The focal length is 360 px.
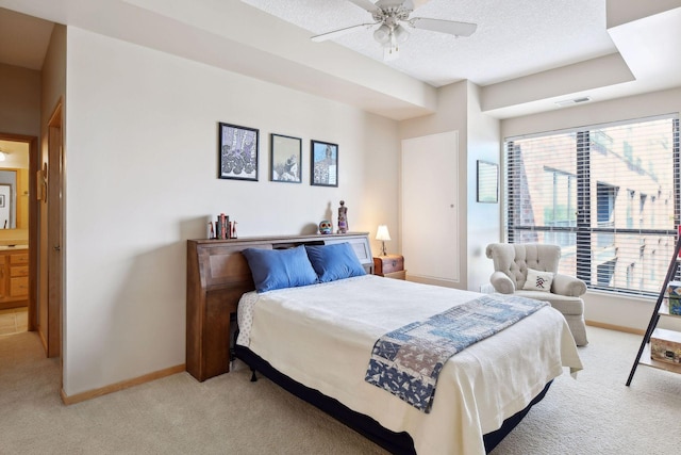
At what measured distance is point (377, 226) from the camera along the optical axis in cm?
477

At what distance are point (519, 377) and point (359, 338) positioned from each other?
33.6 inches

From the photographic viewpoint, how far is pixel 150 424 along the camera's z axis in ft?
7.45

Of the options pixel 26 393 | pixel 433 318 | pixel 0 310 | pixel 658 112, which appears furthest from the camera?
pixel 0 310

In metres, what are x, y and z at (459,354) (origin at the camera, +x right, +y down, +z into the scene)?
(0.54, 0.58, 1.65)

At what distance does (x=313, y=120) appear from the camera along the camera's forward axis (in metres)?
4.00

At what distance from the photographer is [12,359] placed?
3.20 m

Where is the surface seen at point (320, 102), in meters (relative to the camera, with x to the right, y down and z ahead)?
(-0.22, -1.40, 4.06)

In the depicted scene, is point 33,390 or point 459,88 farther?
point 459,88

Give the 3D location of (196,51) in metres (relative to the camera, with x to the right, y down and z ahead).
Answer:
(-1.16, -1.41, 2.89)

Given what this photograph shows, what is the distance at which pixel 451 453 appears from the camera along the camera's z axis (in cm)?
144

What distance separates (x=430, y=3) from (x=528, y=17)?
88 cm

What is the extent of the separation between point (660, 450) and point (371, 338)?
1751 mm

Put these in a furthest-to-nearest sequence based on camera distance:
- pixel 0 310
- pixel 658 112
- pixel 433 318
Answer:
pixel 0 310, pixel 658 112, pixel 433 318

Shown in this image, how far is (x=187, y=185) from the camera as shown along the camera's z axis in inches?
121

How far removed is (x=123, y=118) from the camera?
9.02 ft

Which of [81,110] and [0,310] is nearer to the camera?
[81,110]

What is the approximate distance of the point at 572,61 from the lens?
151 inches

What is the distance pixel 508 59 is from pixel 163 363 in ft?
14.4

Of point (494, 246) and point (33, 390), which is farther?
point (494, 246)

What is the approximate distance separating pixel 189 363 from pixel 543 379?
2.59 meters

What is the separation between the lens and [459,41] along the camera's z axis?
132 inches

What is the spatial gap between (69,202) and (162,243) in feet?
2.23
